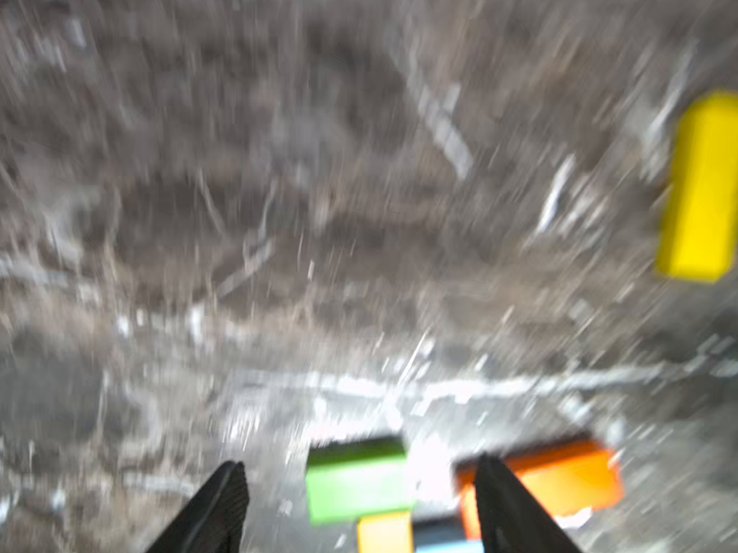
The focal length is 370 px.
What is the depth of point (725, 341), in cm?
21.9
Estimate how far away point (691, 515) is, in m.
0.223
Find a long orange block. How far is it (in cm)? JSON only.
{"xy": [569, 477], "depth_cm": 20.7}
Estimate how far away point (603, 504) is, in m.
0.208
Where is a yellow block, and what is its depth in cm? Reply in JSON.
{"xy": [718, 130], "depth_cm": 20.3}
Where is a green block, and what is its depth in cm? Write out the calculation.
Position in the image: (358, 484)
Opposite edges: (307, 487), (407, 474)
Size in the image = sqrt((407 - 307)**2 + (487 - 474)**2) = 101 px
True size ~ 5.7 cm
Depth = focal length * true size / size in the image = 370 * 5.7 / 101 = 20.9 cm
